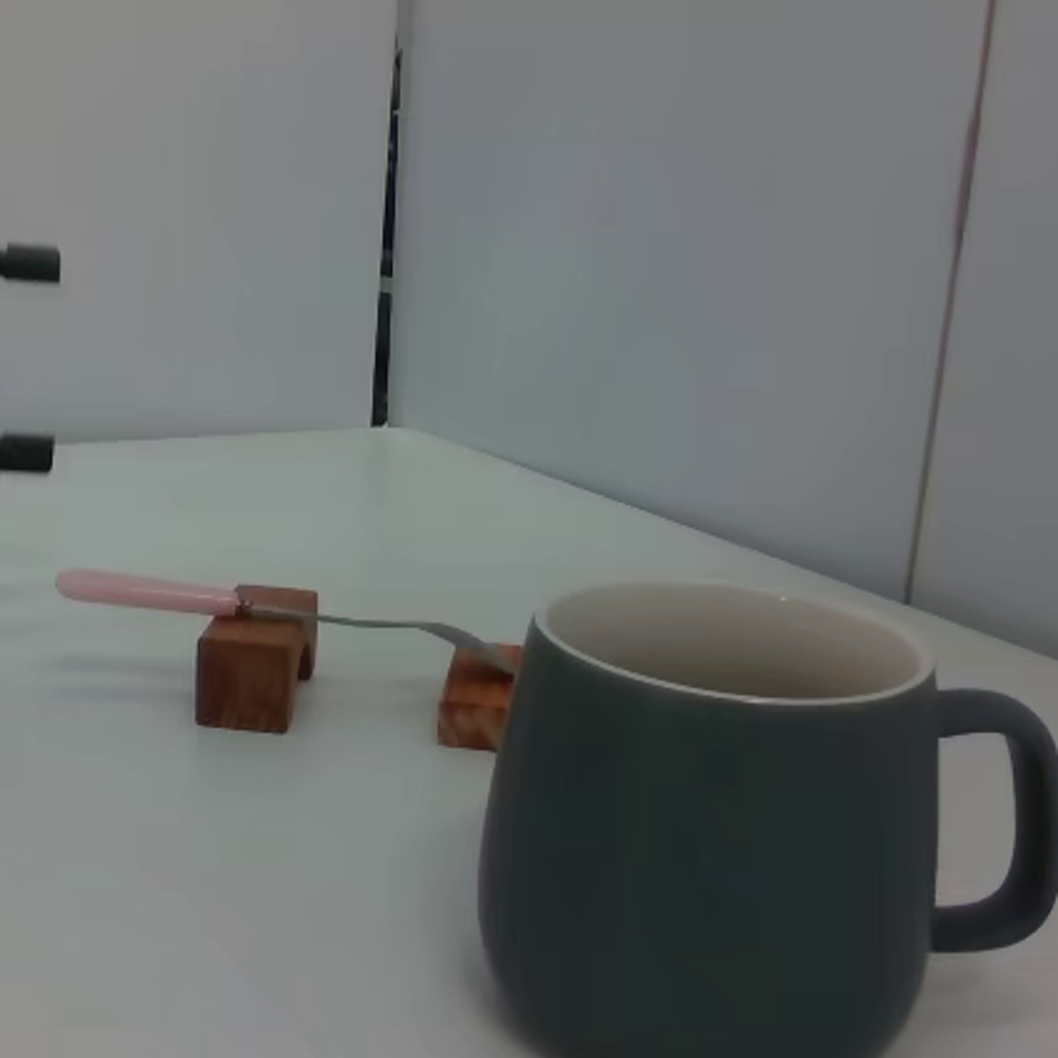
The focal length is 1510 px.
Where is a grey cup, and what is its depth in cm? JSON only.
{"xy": [696, 859], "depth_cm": 27.9}
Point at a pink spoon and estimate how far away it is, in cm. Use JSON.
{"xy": [173, 589], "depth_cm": 48.9}
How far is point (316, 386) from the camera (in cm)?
92.9
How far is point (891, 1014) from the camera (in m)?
0.29
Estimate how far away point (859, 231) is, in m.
0.64
